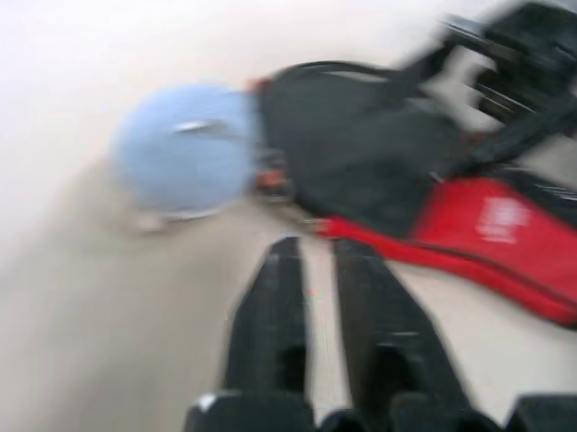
Find the depth of the surface at column 551, row 67.
20.1 centimeters

Identify whichever of the surface at column 260, row 277 and the surface at column 569, row 80 lies farther from the camera.
the surface at column 569, row 80

How much distance separates the camera from the surface at column 496, row 145?
20.6 centimeters

How far does the camera sit from the surface at column 389, row 276?
7.8 centimeters

How much distance lies between the surface at column 569, row 80 and the surface at column 474, row 244, point to point?
10.5 centimeters

Not the pixel distance, the real one: how far is the surface at column 496, row 145 from the surface at column 551, row 67?
5.1 centimeters

